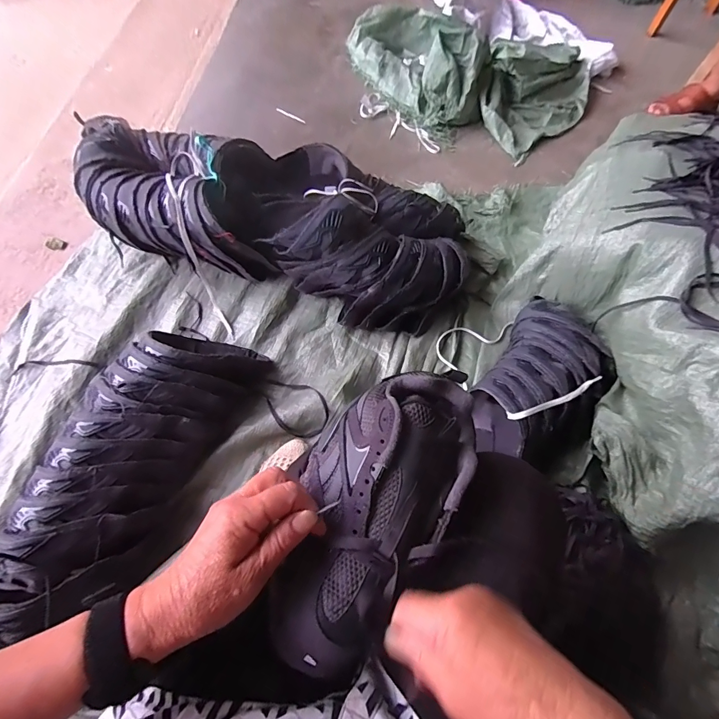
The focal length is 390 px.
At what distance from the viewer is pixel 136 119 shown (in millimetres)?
1188

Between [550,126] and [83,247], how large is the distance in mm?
1390

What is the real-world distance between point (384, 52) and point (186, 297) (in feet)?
3.345

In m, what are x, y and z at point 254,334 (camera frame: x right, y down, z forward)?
(-0.232, -0.056, 0.857)

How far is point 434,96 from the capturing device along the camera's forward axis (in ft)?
3.862

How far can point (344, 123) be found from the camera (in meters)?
1.217

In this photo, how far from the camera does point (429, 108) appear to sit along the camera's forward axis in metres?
1.195

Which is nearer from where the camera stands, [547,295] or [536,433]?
[536,433]

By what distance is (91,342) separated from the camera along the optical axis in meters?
0.797

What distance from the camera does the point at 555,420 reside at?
67.3 centimetres

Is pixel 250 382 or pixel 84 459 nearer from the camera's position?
pixel 84 459

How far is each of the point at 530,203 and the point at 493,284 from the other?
33.6 cm

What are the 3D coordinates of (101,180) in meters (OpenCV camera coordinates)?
(-0.520, -0.363, 0.786)

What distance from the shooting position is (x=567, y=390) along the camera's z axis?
0.690 metres

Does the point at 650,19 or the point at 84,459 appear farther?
the point at 650,19

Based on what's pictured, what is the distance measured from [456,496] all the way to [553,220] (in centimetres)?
75.2

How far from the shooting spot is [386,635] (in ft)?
0.904

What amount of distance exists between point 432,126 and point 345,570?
4.208ft

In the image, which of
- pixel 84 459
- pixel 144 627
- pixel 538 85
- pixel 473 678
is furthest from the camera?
pixel 538 85

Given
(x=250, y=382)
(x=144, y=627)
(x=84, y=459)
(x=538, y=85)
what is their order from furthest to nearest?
(x=538, y=85)
(x=250, y=382)
(x=84, y=459)
(x=144, y=627)

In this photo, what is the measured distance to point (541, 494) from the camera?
0.329 m

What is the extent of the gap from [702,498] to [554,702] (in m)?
0.500

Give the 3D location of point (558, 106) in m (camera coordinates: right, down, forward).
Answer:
(0.653, -0.832, 1.269)
